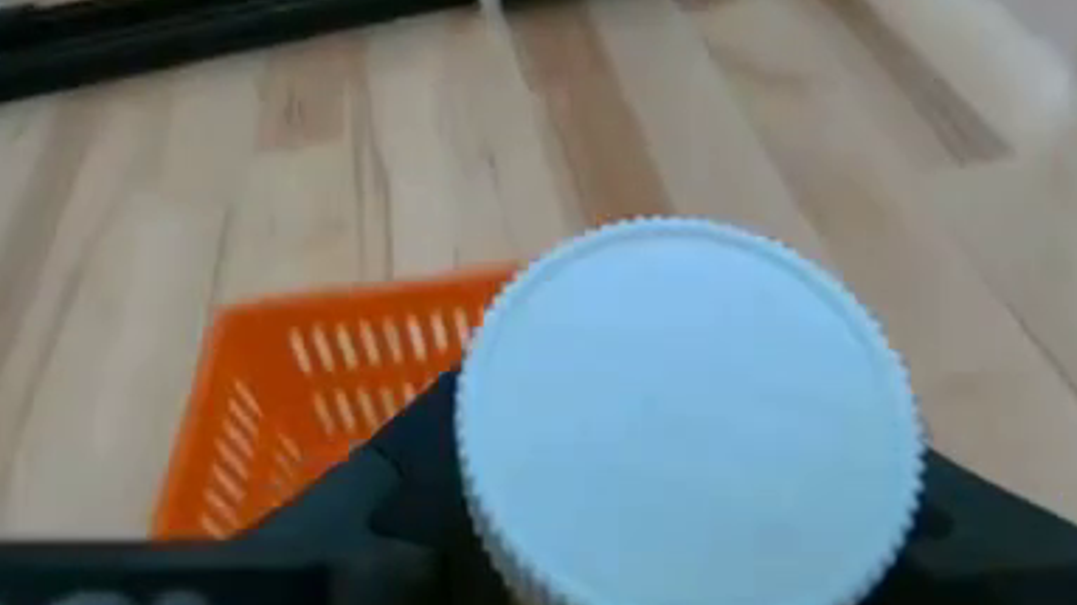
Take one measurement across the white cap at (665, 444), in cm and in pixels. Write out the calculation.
Real span ≈ 2.6 cm
Endpoints: (459, 444), (920, 444)
Span in pixels = 920 - 459 = 461 px
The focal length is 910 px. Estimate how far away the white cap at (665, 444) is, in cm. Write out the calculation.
Distance from the camera = focal length * real span / span in pixels = 910 * 2.6 / 461 = 5.1 cm
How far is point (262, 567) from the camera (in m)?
0.036
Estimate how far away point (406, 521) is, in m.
0.063
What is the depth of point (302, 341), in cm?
26.7
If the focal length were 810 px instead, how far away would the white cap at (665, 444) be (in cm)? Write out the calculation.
Distance from the camera = focal length * real span / span in pixels = 810 * 2.6 / 461 = 4.6 cm
